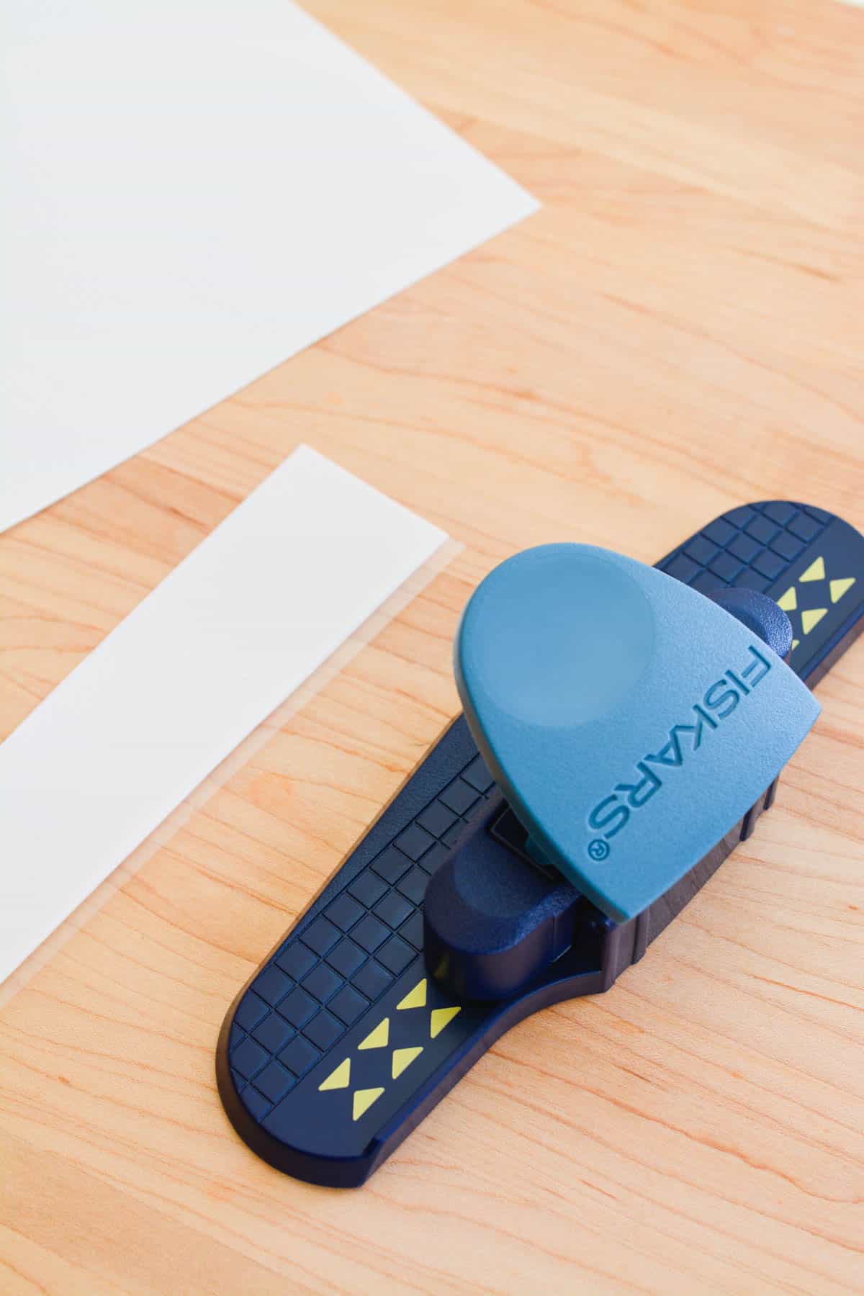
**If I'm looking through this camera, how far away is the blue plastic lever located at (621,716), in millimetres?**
approx. 414 mm

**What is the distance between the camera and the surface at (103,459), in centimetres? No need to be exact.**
approx. 55 cm

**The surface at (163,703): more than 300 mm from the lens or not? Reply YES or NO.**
YES

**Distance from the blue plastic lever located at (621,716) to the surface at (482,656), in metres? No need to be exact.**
approx. 0.03 m

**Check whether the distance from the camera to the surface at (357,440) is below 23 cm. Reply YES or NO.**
NO

